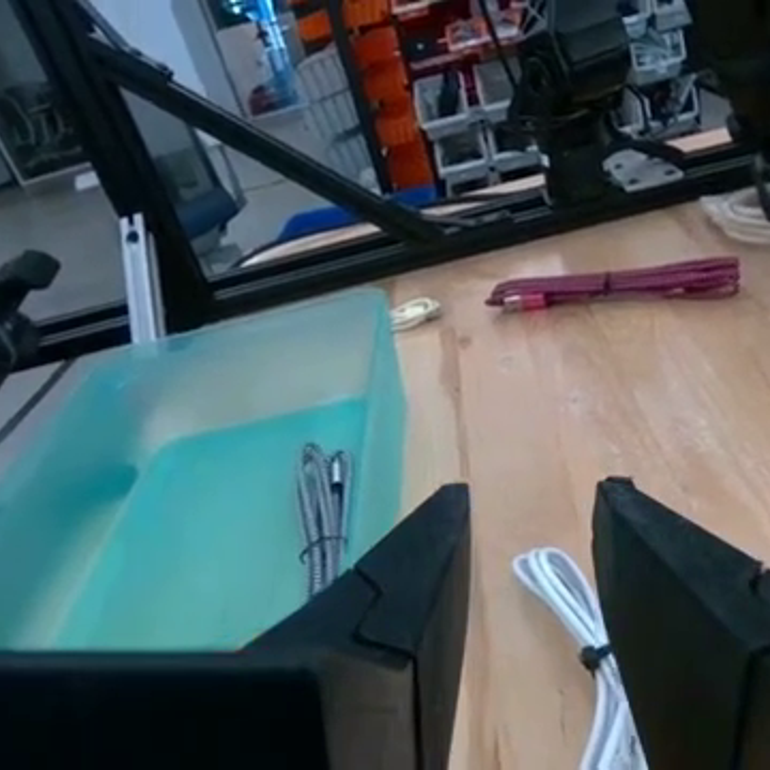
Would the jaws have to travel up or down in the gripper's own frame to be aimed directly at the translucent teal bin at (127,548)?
down
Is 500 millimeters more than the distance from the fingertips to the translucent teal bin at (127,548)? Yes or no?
yes
